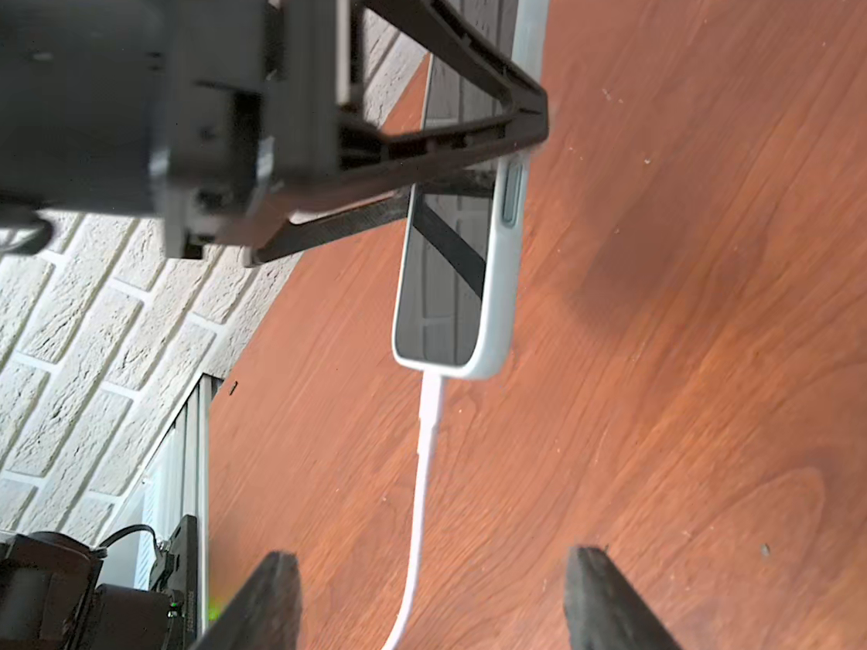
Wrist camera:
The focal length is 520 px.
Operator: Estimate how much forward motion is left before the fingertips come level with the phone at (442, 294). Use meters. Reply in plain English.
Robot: It's 0.103 m.
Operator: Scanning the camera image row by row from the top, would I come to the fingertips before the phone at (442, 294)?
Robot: No.
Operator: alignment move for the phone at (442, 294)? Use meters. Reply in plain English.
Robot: 0.000 m left and 0.002 m up in the tool frame.
